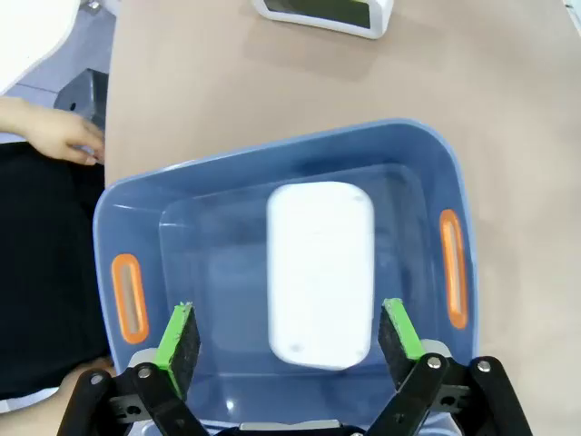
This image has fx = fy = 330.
Looking at this photo, what's the depth of the spot at pixel column 410, row 52, in inches? Tell me briefly. -> Close to 10.9 inches.
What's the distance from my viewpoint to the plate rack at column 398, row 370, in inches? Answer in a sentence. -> I don't see the plate rack anywhere in the frame.
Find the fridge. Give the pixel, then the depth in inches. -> No fridge in view, so I can't say.
What's the distance to the spot at pixel column 430, row 189 from the camera position, in inches? Tell me briefly. -> 9.4 inches, roughly.
